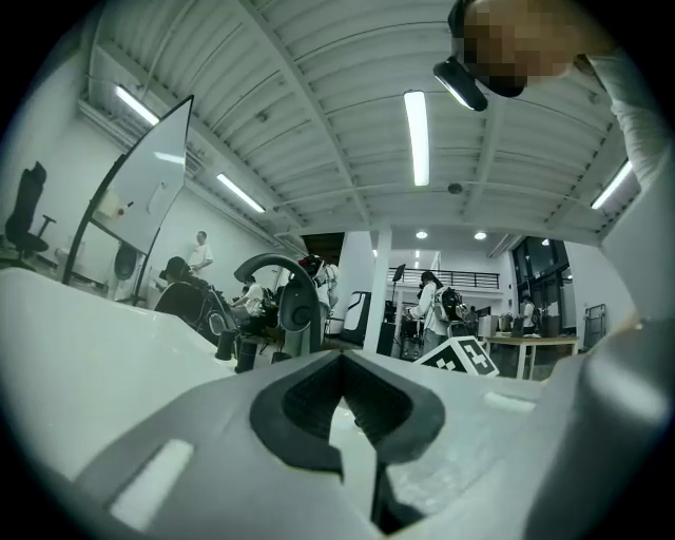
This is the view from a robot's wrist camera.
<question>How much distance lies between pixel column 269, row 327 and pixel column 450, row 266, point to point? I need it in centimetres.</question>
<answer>Somewhere around 701.6 centimetres.</answer>
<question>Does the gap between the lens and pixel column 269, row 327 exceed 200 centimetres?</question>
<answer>yes</answer>
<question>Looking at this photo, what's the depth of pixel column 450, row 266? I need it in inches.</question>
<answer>236.2 inches, roughly.</answer>
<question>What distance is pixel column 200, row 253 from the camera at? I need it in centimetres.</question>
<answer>Pixel column 200, row 253 sits about 257.6 centimetres away.</answer>
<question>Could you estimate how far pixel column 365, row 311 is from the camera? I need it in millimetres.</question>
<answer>Its depth is about 2955 millimetres.</answer>
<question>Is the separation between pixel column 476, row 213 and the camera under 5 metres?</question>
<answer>yes</answer>
